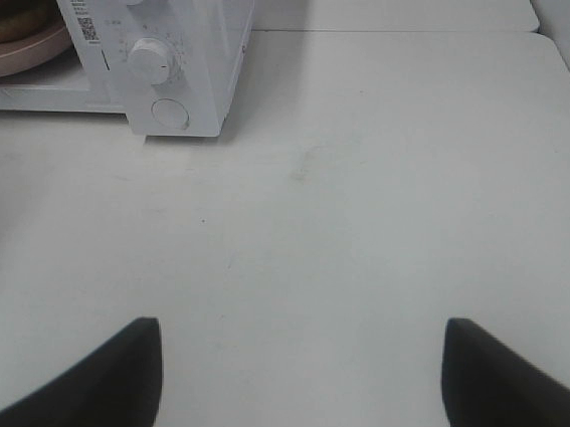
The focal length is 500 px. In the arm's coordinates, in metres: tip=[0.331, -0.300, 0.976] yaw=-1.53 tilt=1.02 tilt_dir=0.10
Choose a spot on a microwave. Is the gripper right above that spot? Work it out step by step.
Microwave: at (157, 62)
Where the gripper would land: below the image
Gap right in the image: about -0.134 m
Gap up in the image: about 0.331 m
Image right, in the arm's axes = (cos(yaw), sin(yaw)) = (cos(-1.53), sin(-1.53)) = (0.041, -0.999)
Image up, in the arm's axes = (-sin(yaw), cos(yaw)) = (0.999, 0.041)
Move = gap right * image right + gap up * image up = -0.134 * (0.041, -0.999) + 0.331 * (0.999, 0.041) = (0.325, 0.147) m
New position = tip + move = (0.331, -0.300) + (0.325, 0.147) = (0.656, -0.153) m
Distance to move = sqrt(0.325^2 + 0.147^2) = 0.357 m
Lined up (within 0.02 m)? 0.357 >= 0.02, so no
